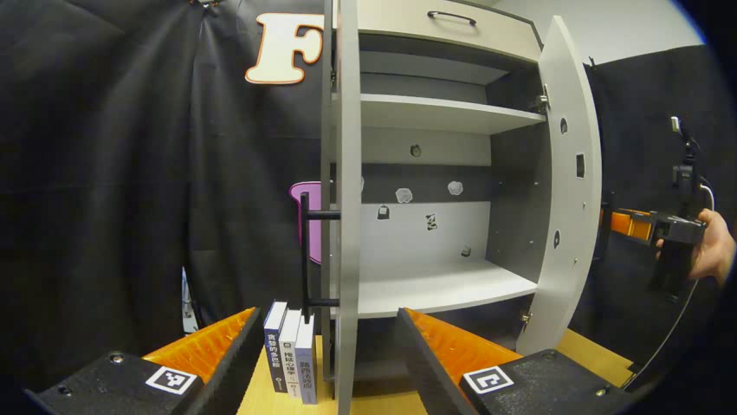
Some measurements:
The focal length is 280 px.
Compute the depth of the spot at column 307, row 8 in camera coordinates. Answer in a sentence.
The spot at column 307, row 8 sits 0.675 metres from the camera.
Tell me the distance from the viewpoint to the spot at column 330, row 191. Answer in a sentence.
The spot at column 330, row 191 lies at roughly 0.436 metres from the camera.
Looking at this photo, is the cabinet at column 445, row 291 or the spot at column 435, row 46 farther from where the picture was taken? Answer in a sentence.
Of the cabinet at column 445, row 291 and the spot at column 435, row 46, the one sitting further away is the cabinet at column 445, row 291.
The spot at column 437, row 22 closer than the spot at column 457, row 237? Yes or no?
Yes.
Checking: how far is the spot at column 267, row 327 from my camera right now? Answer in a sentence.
From the viewpoint of this photo, the spot at column 267, row 327 is 0.509 metres away.
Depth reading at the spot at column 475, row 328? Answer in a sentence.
The camera is separated from the spot at column 475, row 328 by 0.674 metres.
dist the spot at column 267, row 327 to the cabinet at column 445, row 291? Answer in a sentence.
The cabinet at column 445, row 291 lies at a distance from the spot at column 267, row 327 of about 0.401 metres.
